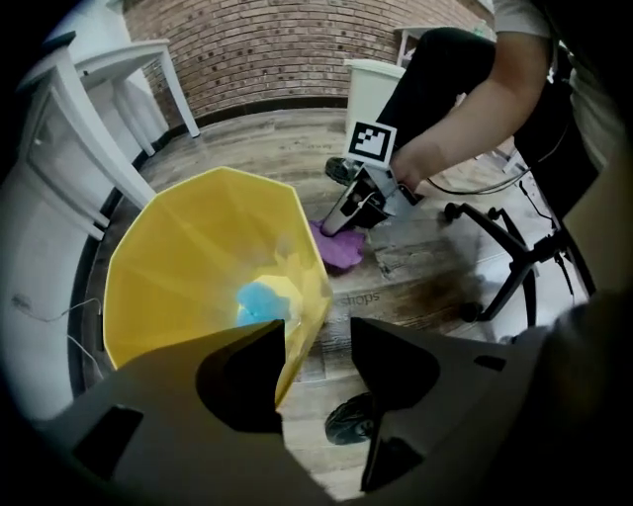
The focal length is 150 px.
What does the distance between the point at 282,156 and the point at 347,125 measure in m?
0.417

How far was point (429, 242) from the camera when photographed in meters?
0.432

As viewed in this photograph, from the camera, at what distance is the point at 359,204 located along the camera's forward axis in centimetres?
21.7

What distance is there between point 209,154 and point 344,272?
0.936m

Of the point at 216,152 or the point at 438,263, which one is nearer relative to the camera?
the point at 438,263

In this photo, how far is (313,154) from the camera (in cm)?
61.8

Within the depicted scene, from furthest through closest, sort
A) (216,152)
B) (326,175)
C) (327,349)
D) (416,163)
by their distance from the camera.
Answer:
1. (216,152)
2. (326,175)
3. (327,349)
4. (416,163)

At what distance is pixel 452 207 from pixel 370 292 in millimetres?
481

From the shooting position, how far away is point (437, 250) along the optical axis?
1.382 ft

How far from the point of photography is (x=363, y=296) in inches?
14.26

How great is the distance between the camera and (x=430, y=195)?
532 mm

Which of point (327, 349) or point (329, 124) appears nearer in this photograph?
point (327, 349)

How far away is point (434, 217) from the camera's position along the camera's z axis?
0.477 metres

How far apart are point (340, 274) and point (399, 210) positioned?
22.3 centimetres

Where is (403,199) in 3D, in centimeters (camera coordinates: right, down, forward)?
(13.4, -7.8, 20.6)

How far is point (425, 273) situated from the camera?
38.9 centimetres

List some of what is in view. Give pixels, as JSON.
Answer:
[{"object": "dark shoe", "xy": [351, 428]}]

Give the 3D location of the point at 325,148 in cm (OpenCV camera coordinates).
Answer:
(4.6, -49.3, 64.6)
